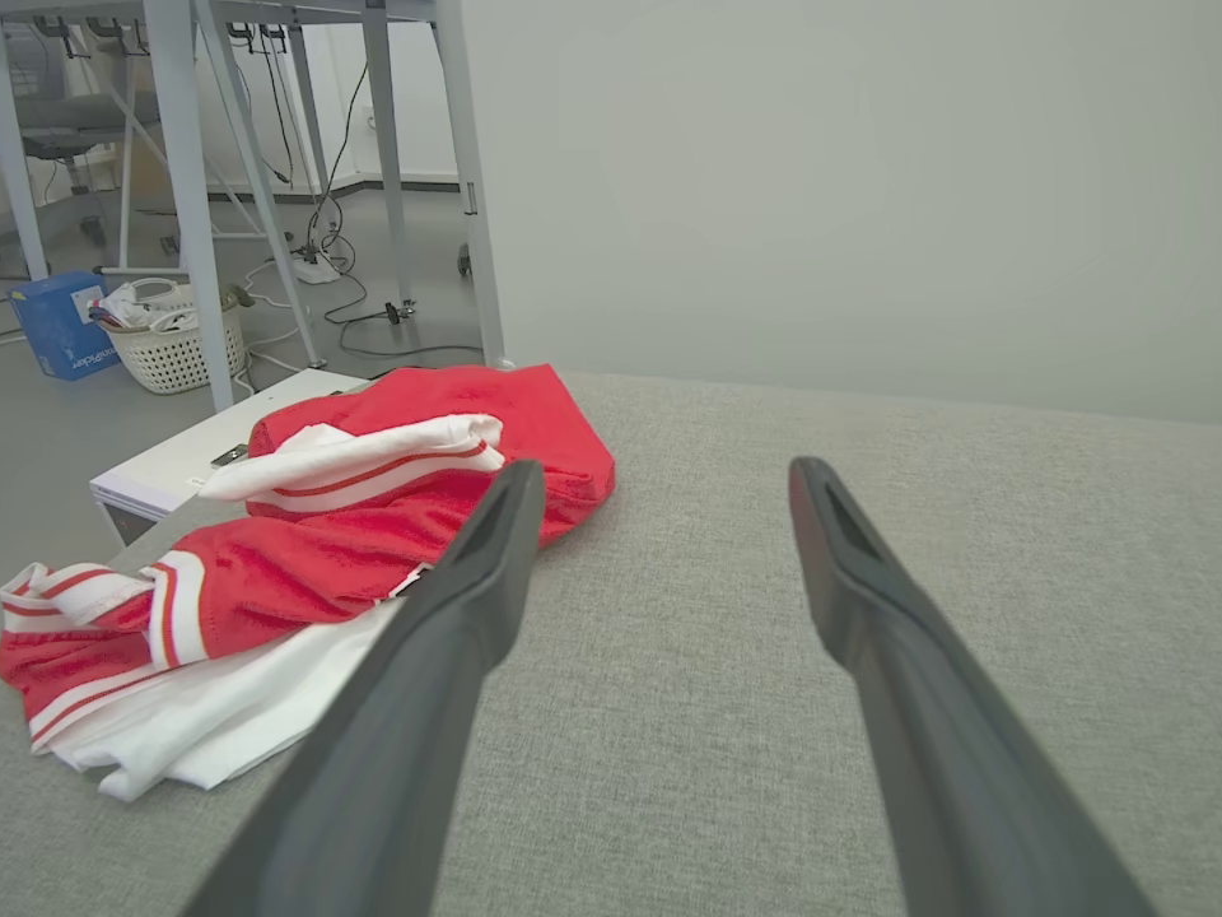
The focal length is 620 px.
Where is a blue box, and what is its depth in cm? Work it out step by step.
Location: (71, 345)
Endpoints: (52, 276), (79, 377)
Size in pixels = sqrt((79 - 52)**2 + (377 - 276)**2) = 105 px
True size ~ 21.3 cm
Depth = focal length * true size / size in pixels = 620 * 21.3 / 105 = 125.8 cm
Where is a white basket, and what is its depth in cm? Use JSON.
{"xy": [162, 354], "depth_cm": 119.2}
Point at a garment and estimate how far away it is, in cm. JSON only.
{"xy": [360, 482], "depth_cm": 28.4}
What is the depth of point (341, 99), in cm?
249.3
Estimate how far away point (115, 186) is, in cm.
205.9
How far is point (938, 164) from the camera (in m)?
0.557
